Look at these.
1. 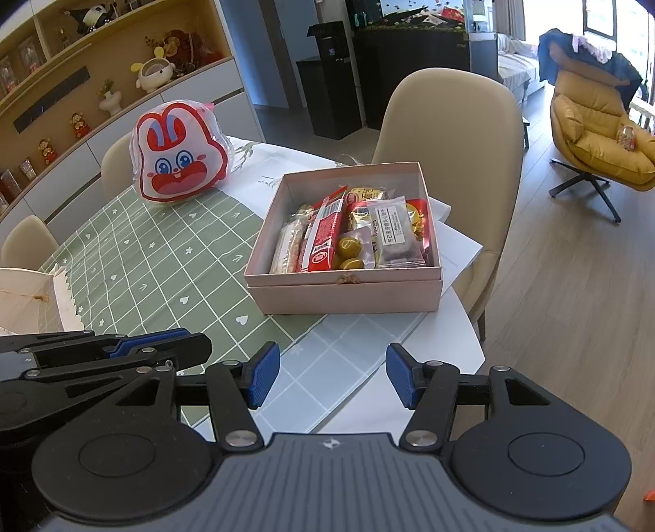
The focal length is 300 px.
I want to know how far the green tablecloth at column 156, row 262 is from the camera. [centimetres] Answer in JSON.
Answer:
{"result_cm": 46.7}
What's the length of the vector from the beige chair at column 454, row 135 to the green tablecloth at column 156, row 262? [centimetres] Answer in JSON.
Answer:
{"result_cm": 67.8}
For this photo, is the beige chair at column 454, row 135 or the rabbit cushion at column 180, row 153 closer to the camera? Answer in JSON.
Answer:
{"result": "rabbit cushion"}
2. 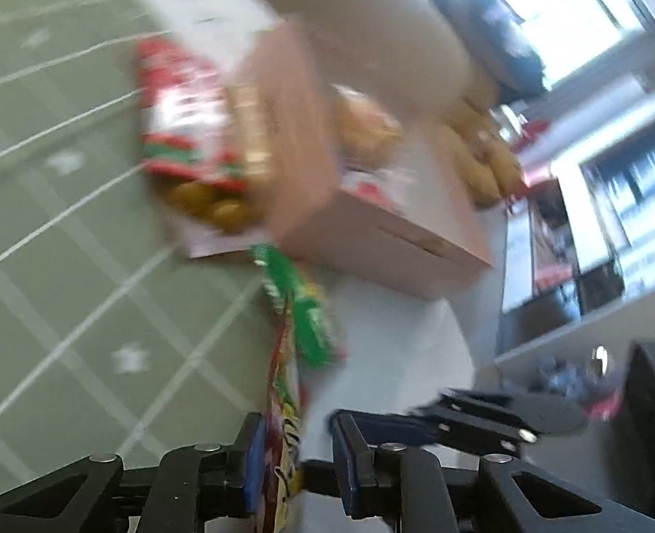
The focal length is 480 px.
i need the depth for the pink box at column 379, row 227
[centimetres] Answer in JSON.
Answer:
{"result_cm": 30.5}
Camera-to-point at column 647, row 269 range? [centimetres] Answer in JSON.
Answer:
{"result_cm": 225.7}
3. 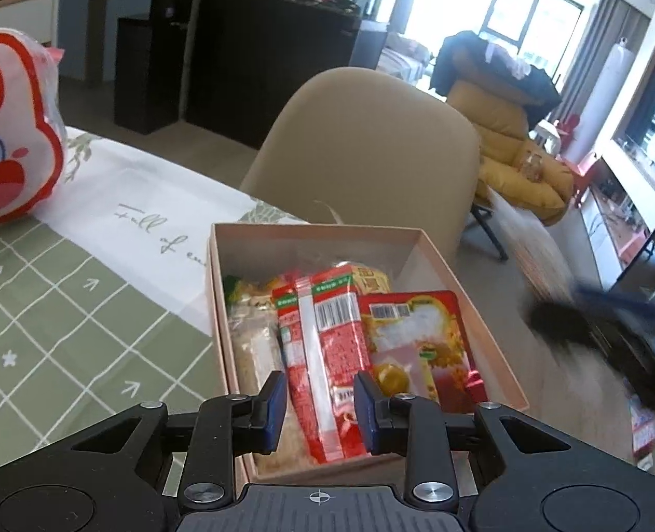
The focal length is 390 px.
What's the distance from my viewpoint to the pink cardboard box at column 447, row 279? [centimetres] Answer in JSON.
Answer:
{"result_cm": 32.8}
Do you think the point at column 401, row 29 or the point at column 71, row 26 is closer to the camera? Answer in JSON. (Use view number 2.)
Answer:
{"result": "point at column 71, row 26"}
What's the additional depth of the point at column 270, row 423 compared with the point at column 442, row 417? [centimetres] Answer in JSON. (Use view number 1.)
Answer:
{"result_cm": 20.4}
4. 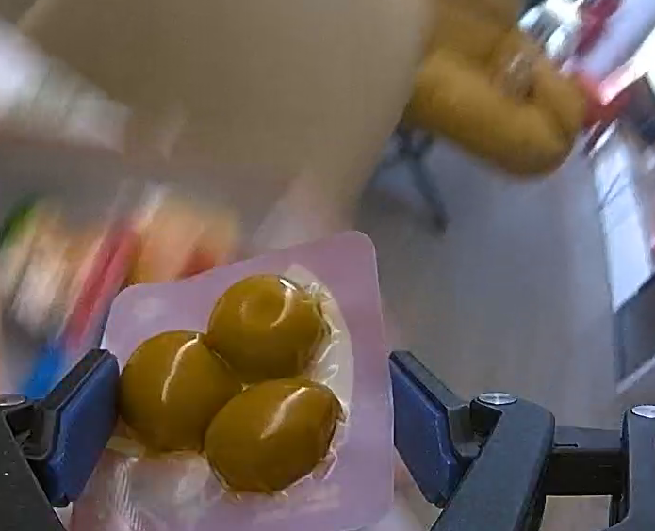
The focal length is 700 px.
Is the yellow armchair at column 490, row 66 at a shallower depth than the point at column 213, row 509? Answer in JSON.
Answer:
{"result": false}
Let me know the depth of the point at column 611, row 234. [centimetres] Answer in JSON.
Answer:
{"result_cm": 299.8}
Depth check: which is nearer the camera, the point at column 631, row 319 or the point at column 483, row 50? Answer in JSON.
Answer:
{"result": "point at column 483, row 50"}
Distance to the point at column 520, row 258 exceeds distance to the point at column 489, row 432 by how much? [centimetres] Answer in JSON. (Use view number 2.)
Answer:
{"result_cm": 285.8}
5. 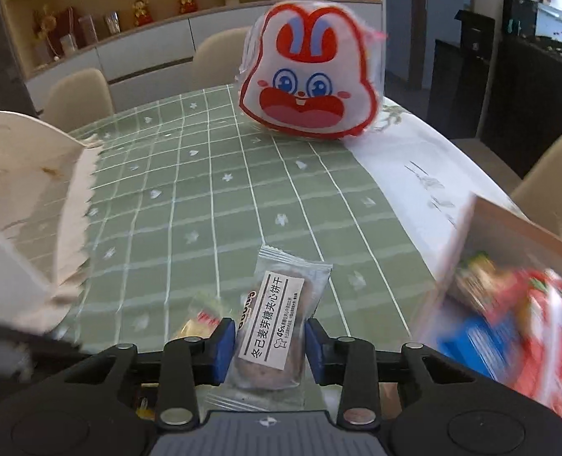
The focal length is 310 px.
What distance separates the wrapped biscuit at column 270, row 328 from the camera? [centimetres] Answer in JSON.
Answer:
{"result_cm": 12.3}
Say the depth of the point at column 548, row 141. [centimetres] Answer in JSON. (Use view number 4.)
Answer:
{"result_cm": 194.5}
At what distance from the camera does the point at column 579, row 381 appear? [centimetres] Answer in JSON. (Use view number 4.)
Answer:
{"result_cm": 214.5}
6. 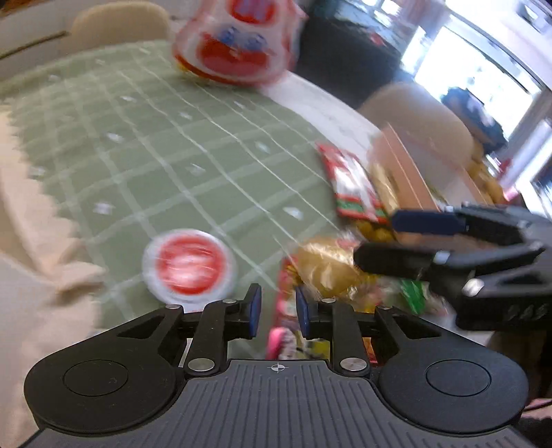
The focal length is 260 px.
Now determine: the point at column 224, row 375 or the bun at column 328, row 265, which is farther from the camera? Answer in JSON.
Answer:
{"result": "bun at column 328, row 265"}
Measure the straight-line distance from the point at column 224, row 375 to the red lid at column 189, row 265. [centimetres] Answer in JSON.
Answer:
{"result_cm": 12.3}
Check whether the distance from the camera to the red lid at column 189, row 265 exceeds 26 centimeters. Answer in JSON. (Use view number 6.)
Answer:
{"result": false}
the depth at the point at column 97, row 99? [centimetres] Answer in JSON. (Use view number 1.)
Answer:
{"result_cm": 102.5}
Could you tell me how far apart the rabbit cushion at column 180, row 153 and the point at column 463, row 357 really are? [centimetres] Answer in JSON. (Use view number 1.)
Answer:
{"result_cm": 58.0}
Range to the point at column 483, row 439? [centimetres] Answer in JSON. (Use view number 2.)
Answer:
{"result_cm": 22.7}
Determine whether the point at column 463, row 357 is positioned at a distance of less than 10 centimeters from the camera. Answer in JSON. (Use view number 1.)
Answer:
{"result": false}
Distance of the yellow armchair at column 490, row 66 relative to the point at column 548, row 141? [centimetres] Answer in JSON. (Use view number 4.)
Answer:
{"result_cm": 32.0}
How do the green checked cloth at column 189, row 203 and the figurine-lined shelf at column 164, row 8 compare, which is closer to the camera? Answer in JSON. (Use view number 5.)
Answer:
{"result": "green checked cloth"}
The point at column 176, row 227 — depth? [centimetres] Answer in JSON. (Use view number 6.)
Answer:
{"result_cm": 20.0}
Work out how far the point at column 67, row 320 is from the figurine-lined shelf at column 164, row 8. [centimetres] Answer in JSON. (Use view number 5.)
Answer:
{"result_cm": 149.8}
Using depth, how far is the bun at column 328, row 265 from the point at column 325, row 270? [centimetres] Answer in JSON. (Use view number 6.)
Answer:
{"result_cm": 0.4}
